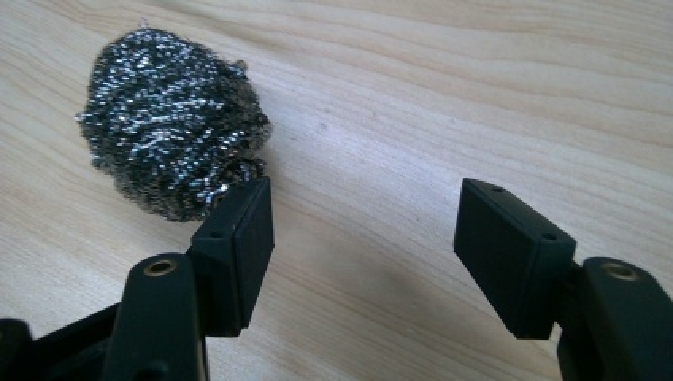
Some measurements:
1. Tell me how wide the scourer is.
0.058 meters.
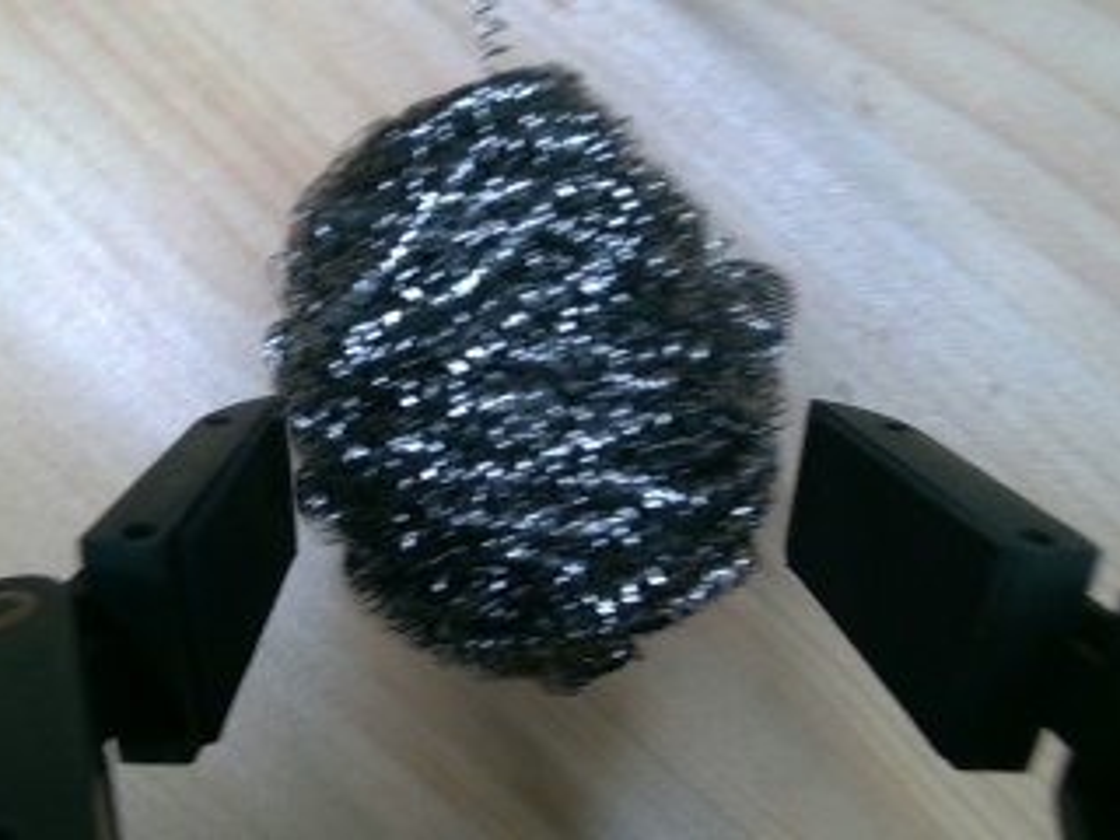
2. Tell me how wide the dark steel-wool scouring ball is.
0.058 meters.
